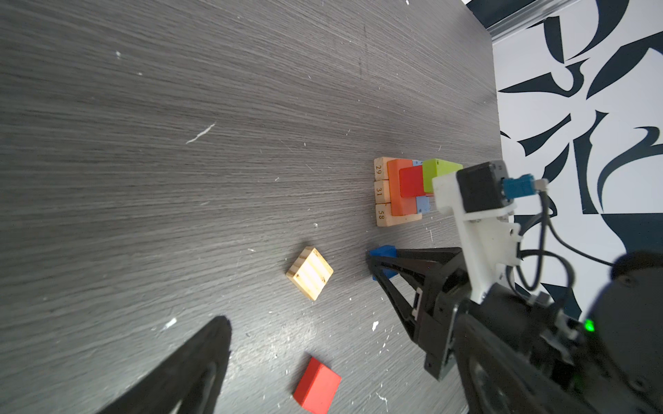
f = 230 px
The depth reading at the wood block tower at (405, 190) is 9.9 inches.
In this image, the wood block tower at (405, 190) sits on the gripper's right.
